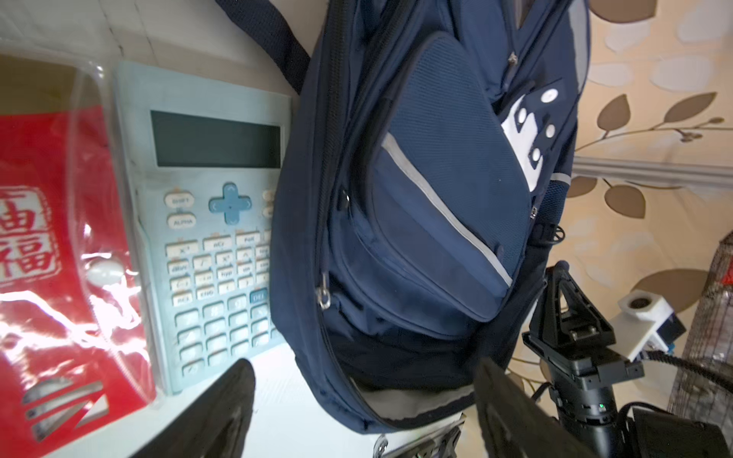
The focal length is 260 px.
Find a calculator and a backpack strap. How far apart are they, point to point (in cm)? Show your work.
Calculator: at (204, 132), depth ≈ 12.6 cm
Backpack strap: at (255, 16), depth ≈ 13.7 cm
Gap across the image ≈ 6.6 cm
Depth gap = 13.7 - 12.6 = 1.1 cm
Distance = sqrt(gap across the image^2 + depth gap^2) = sqrt(6.6^2 + 1.1^2) = 6.7 cm
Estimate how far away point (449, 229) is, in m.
0.219
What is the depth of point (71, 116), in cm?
10.1
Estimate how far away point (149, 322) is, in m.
0.132
